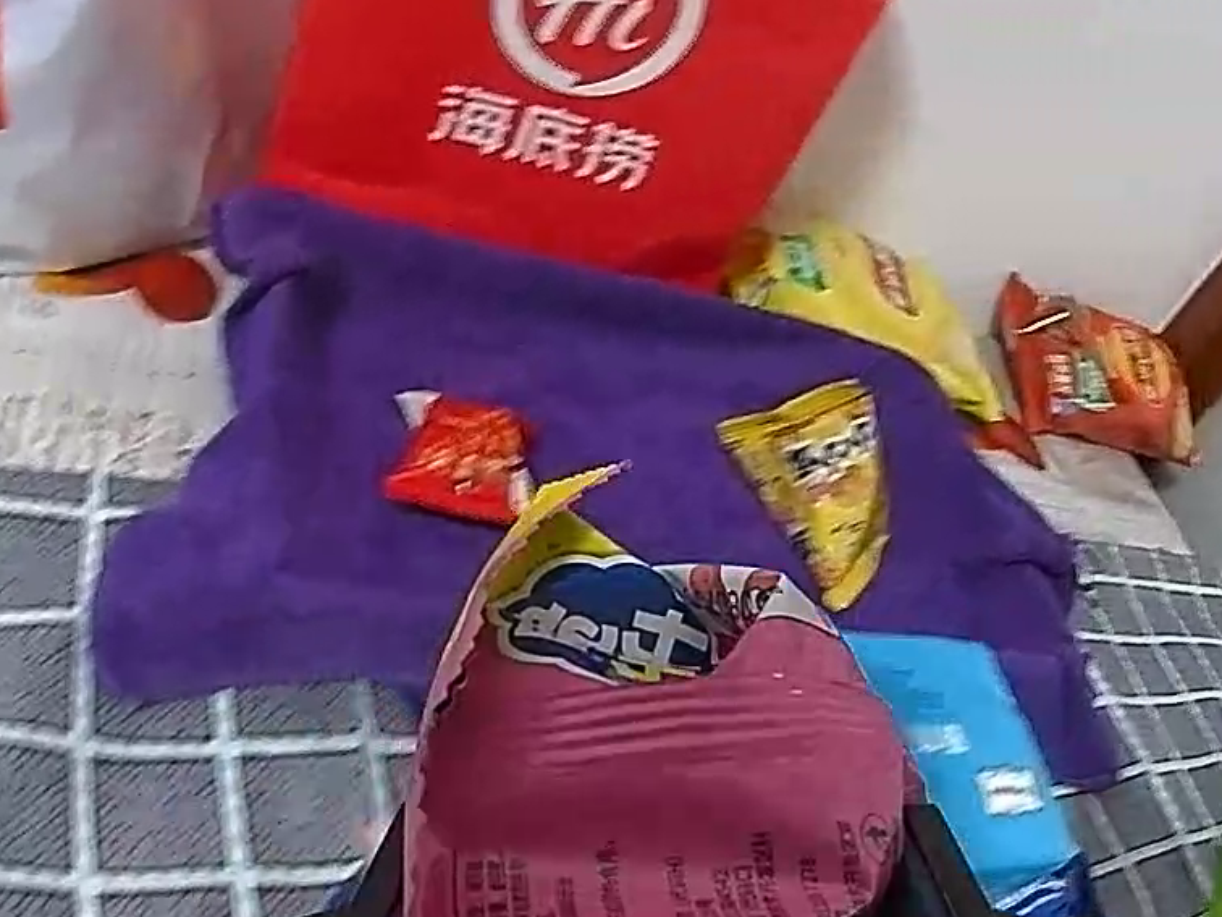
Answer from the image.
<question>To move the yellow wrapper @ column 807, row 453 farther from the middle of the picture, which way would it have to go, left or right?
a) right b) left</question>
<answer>a)</answer>
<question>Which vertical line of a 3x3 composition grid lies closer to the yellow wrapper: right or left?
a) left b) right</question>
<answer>b)</answer>
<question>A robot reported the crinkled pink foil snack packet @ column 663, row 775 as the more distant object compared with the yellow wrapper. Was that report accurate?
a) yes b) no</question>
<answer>b)</answer>
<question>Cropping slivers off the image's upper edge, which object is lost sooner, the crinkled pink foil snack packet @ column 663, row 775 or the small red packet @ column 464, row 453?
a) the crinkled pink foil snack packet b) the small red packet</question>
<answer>b)</answer>
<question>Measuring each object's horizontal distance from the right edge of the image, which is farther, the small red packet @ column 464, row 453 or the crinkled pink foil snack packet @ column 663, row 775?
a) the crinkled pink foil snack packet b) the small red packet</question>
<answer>b)</answer>
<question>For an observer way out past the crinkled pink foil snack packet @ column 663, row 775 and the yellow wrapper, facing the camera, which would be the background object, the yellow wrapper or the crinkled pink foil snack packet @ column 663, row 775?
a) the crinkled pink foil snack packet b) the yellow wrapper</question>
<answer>a)</answer>
